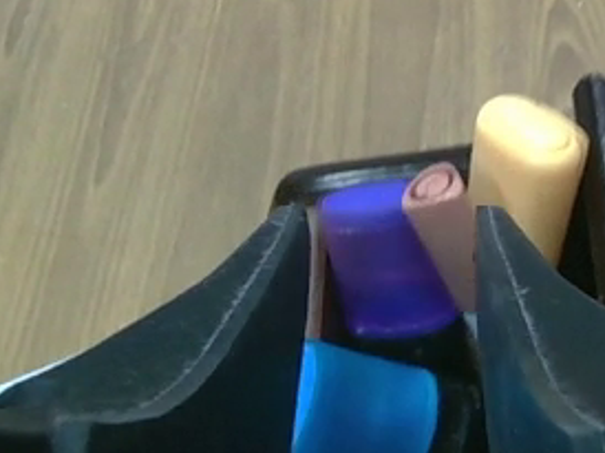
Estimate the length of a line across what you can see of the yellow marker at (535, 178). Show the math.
True span ≈ 2.2 cm
Edges: (472, 161), (576, 190)
Span in pixels = √((576 − 472)² + (190 − 161)²) = 108 px
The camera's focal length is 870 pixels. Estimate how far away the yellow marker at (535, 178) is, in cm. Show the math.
Depth = focal length × true span ÷ span in pixels = 870 × 2.2 ÷ 108 = 17.7 cm
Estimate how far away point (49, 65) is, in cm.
44.2
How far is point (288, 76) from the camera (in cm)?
40.4
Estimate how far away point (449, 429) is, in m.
0.18
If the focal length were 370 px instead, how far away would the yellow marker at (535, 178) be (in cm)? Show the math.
Depth = focal length × true span ÷ span in pixels = 370 × 2.2 ÷ 108 = 7.5 cm
